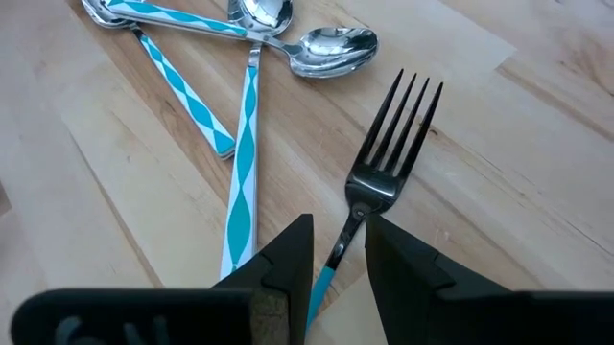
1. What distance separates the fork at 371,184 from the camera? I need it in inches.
That's 5.6 in.
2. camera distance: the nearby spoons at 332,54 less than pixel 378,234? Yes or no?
No.
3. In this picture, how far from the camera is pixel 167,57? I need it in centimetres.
The depth is 19.3 cm.
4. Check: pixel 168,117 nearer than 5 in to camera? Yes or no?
No.
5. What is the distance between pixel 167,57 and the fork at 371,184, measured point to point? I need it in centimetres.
Estimated: 15.0 cm.
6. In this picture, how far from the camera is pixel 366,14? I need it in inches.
About 7.4 in.
